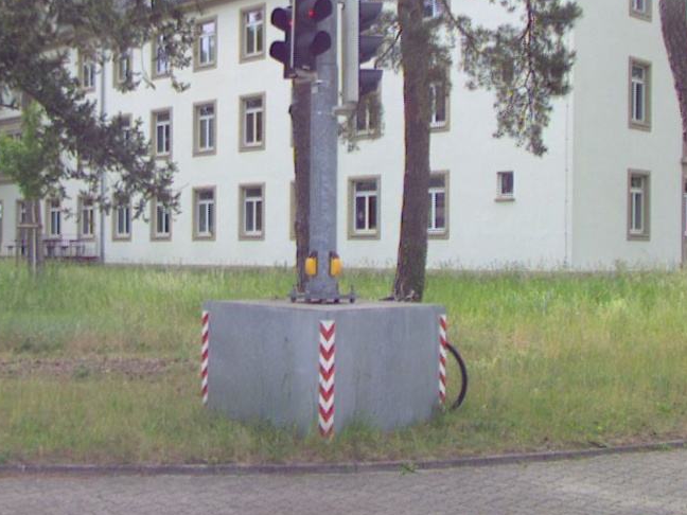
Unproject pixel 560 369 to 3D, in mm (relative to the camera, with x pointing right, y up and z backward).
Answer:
(2316, -1169, -11950)

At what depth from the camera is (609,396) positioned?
9.62 m

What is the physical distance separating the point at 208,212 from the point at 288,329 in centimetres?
3693

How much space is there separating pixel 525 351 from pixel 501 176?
70.3 ft

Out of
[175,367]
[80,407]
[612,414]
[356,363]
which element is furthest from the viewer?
[175,367]

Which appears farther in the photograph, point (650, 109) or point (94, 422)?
point (650, 109)

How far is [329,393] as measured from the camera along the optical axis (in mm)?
7616

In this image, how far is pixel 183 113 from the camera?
148 ft

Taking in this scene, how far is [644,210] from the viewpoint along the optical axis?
36.6 meters

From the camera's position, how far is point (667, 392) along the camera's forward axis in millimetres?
10299

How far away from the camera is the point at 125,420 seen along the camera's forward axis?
24.7ft

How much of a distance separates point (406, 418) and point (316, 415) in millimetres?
903

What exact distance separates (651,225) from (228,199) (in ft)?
53.4

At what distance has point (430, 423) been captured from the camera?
27.5 feet

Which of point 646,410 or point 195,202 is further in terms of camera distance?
point 195,202

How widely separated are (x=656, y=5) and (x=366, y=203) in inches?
450

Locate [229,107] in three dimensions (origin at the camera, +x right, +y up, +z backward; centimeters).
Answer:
(-479, 596, -4316)

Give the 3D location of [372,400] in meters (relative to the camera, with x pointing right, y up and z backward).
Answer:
(0.20, -1.02, -7.96)

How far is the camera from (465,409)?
30.2ft

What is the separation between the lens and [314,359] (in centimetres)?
774

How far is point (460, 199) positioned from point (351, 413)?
28313 mm

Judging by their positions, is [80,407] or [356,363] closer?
[356,363]

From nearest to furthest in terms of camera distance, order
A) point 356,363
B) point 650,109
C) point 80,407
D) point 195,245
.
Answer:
point 356,363, point 80,407, point 650,109, point 195,245
